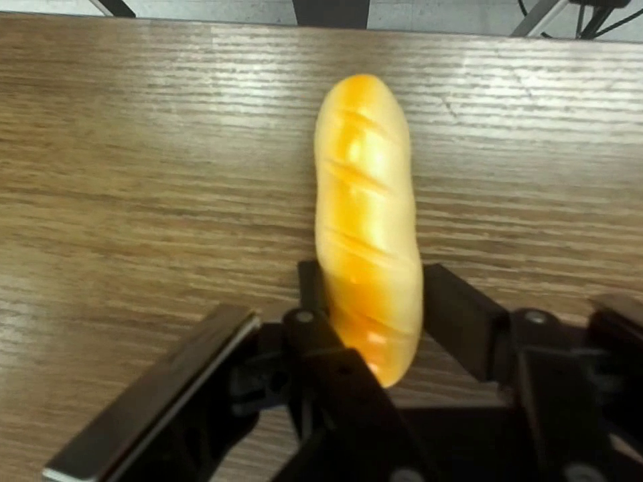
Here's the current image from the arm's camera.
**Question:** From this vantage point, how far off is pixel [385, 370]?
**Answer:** That's 16 cm.

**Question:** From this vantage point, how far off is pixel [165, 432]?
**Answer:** That's 9 cm.

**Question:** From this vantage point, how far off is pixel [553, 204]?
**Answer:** That's 18 cm.

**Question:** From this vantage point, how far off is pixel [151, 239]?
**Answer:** That's 19 cm.

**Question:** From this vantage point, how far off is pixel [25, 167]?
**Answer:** That's 19 cm.

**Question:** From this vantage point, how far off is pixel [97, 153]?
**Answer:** That's 19 cm.

